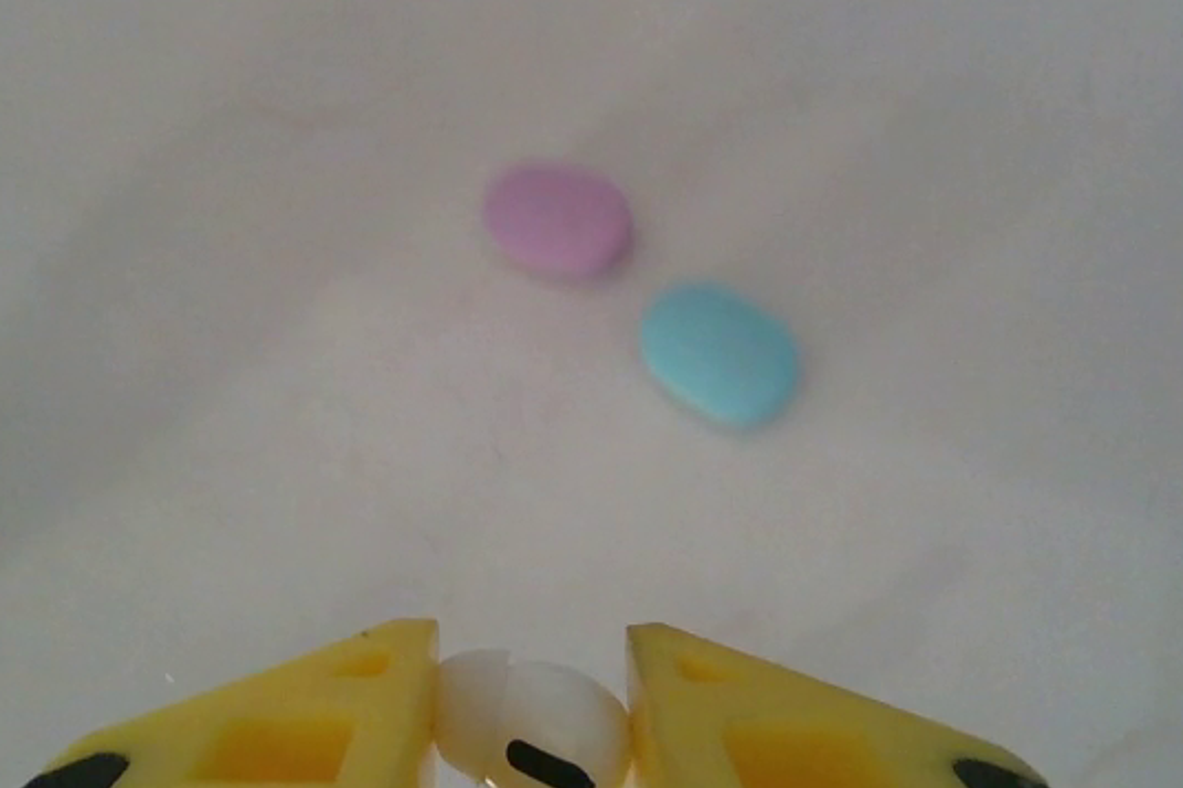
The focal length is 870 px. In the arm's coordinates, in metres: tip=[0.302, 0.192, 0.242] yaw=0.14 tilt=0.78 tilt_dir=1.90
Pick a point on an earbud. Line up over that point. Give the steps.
Earbud: pixel (530, 729)
Spot straight below the gripper: (535, 666)
Error right in the picture ~ 0.000 m
Error up in the picture ~ -0.006 m
Picture right, in the arm's axes = (cos(yaw), sin(yaw)) = (cos(0.14), sin(0.14)) = (0.990, 0.140)
Picture up, in the arm's axes = (-sin(yaw), cos(yaw)) = (-0.140, 0.990)
Move = error right * picture right + error up * picture up = 0.000 * (0.990, 0.140) + (-0.006) * (-0.140, 0.990) = (0.001, -0.006) m
New position = tip + move = (0.302, 0.192) + (0.001, -0.006) = (0.303, 0.186) m
Length of the move = sqrt(0.001**2 + (-0.006)**2) = 0.006 m
Lined up to begin with (within 0.02 m)? 0.006 < 0.02, so yes
